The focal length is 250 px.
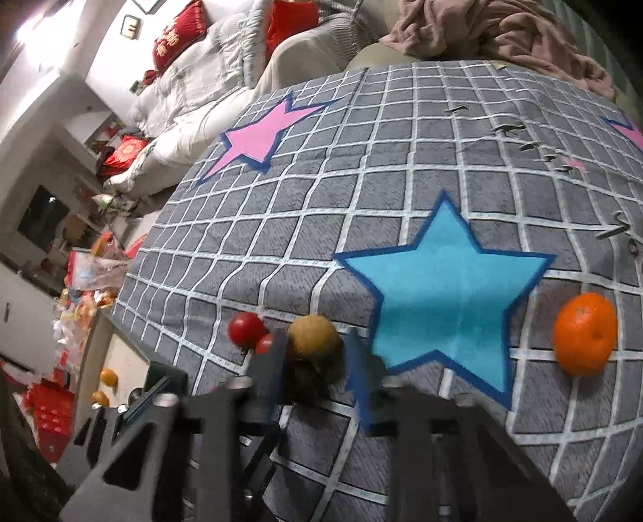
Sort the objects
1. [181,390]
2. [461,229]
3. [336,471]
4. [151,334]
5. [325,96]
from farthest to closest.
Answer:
[325,96], [151,334], [181,390], [461,229], [336,471]

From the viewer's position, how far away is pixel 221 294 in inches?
6.87

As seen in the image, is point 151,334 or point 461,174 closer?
point 461,174

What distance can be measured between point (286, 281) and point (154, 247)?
0.246 metres

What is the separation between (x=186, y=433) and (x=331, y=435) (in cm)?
7.5

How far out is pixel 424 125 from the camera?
0.182 m

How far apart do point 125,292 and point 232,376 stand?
253mm

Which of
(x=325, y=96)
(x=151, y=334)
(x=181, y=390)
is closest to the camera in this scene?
(x=181, y=390)

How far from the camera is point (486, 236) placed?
0.119 metres

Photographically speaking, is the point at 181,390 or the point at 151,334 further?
the point at 151,334

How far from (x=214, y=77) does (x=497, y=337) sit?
1.861m

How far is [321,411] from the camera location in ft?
0.382

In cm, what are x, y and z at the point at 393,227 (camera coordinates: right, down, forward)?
(4.9, -3.0, 14.9)

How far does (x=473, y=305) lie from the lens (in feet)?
0.336

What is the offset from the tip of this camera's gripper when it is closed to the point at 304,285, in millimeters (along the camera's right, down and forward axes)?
(-7, -30, 16)

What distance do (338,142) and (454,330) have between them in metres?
0.198

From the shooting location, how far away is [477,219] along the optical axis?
0.412ft

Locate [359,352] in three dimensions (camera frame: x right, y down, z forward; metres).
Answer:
(0.019, 0.033, 0.099)

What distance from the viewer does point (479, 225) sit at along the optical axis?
0.405ft

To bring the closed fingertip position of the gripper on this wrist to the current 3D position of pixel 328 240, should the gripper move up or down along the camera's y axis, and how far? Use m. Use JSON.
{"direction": "up", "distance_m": 0.060}

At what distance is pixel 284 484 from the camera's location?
0.101m

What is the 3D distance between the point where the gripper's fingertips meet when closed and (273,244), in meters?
0.089

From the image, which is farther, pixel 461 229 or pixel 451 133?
pixel 451 133

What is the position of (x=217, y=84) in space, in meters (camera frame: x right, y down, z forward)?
(-0.643, -1.250, 1.177)

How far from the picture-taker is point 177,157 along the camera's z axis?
116.7cm

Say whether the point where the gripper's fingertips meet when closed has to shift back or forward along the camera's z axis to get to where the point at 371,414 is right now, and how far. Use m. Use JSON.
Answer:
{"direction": "back", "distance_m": 0.062}

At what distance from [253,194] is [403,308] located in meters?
0.183
